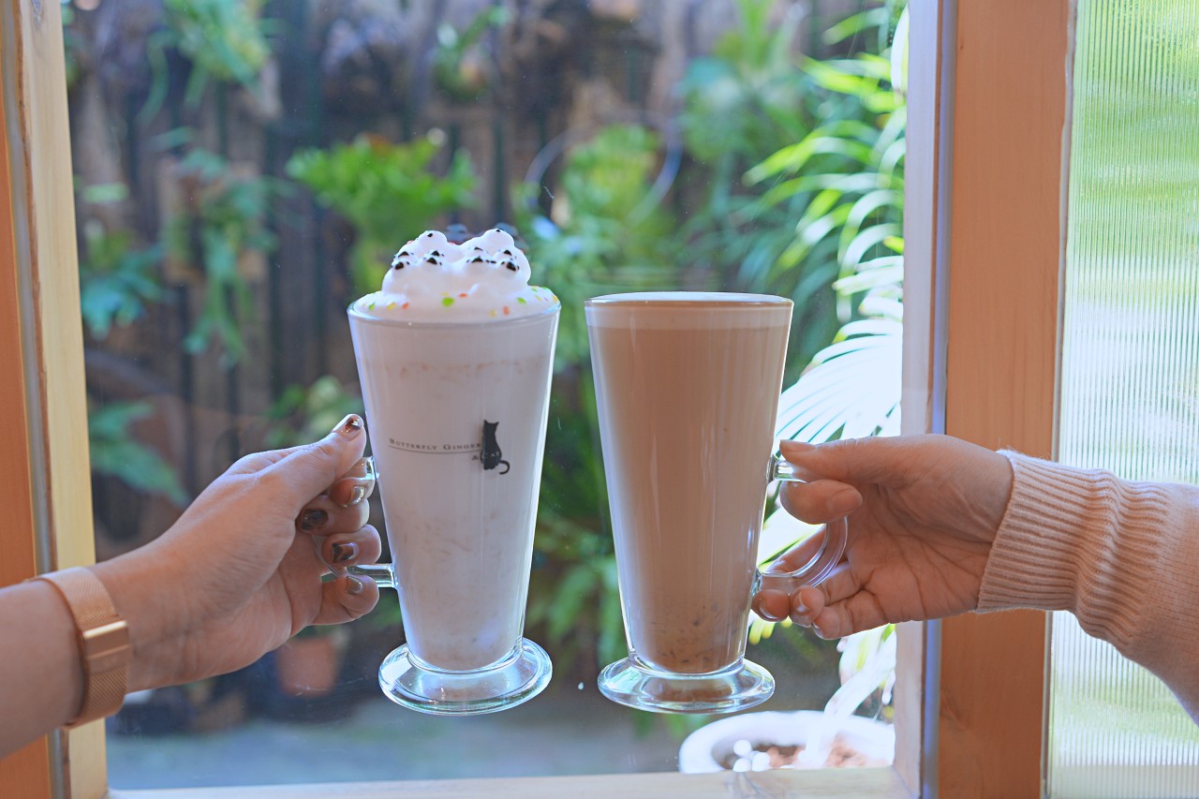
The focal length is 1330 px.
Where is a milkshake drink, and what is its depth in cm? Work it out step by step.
Position in the image: (457, 464)
Edge pixels: (453, 244), (465, 712)
Size in the image = sqrt((465 - 453)^2 + (712 - 244)^2) = 468 px
True size ≈ 17.0 cm
Distance from the camera = focal length * true size / size in the image = 1330 * 17.0 / 468 = 48.3 cm
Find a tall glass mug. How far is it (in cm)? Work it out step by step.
Position in the image: (690, 486)
Edge pixels: (688, 291), (694, 709)
Size in the image = sqrt((694 - 688)^2 + (709 - 291)^2) = 418 px
True size ≈ 15.4 cm
Distance from the camera = focal length * true size / size in the image = 1330 * 15.4 / 418 = 49.0 cm
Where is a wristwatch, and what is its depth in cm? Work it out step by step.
Position in the image: (95, 642)
Edge pixels: (81, 567), (108, 714)
Size in the image = sqrt((108 - 81)^2 + (714 - 567)^2) = 149 px
True size ≈ 5.2 cm
Distance from the camera = focal length * true size / size in the image = 1330 * 5.2 / 149 = 46.4 cm
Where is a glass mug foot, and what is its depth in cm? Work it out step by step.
Position in the image: (466, 684)
Edge pixels: (380, 687), (549, 677)
Size in the image = sqrt((549 - 380)^2 + (687 - 677)^2) = 169 px
True size ≈ 6.4 cm
Distance from the camera = focal length * true size / size in the image = 1330 * 6.4 / 169 = 50.4 cm
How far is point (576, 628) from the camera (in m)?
0.67
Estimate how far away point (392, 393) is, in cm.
47.5
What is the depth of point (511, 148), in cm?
64.6
